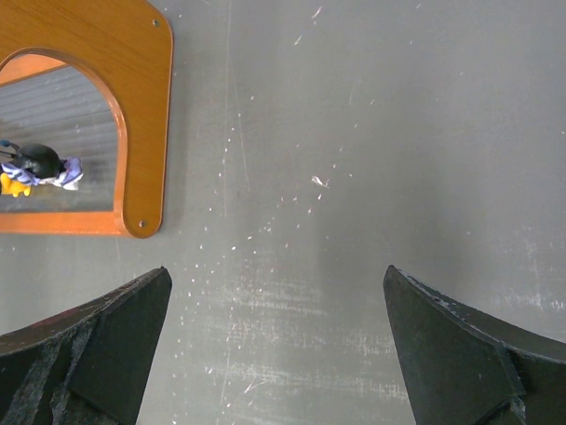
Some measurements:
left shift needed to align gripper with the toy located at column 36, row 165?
yes

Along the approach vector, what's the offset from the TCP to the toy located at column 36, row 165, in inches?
Estimated 6 inches.

